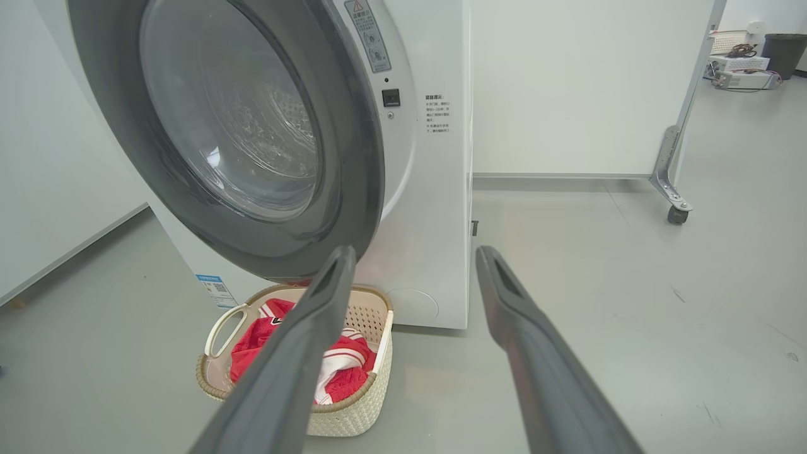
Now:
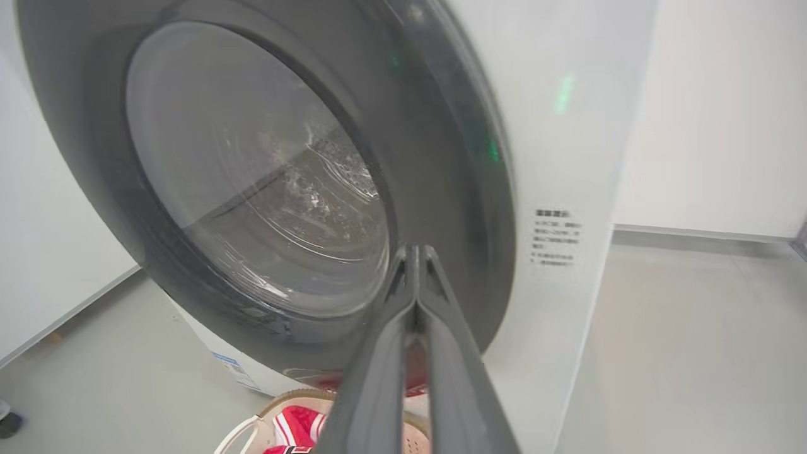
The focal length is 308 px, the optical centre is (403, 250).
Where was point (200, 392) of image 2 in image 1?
[164, 329]
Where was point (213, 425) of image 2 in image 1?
[183, 348]
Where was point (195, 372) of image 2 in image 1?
[154, 317]
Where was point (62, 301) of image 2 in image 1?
out of view
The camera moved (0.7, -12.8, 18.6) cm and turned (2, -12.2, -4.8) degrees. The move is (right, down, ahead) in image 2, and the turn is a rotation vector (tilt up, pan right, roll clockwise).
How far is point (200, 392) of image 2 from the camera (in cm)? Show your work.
Match in image 1: (164, 329)
Lens distortion: small
Corrected for the turn = (164, 329) rotated by (-2, 12.2, 4.8) degrees = (249, 314)
Parallax in y = 314 - 392 = -78 px
Pixels from centre = 314 - 250 = 64 px
Depth = (focal length · move down - pixels from centre · move ahead) / parallax = (308 · (-12.8) - 64 · 18.6) / (-78) = (-3942.4 - 1190.4) / (-78) = -5132.8 / (-78) = 65.8 cm
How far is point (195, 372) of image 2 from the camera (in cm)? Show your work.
Match in image 1: (154, 317)
Lens distortion: small
Corrected for the turn = (154, 317) rotated by (-2, 12.2, 4.8) degrees = (242, 303)
Parallax in y = 303 - 372 = -69 px
Pixels from centre = 303 - 250 = 53 px
Depth = (focal length · move down - pixels from centre · move ahead) / parallax = (308 · (-12.8) - 53 · 18.6) / (-69) = (-3942.4 - 985.8) / (-69) = -4928.2 / (-69) = 71.4 cm
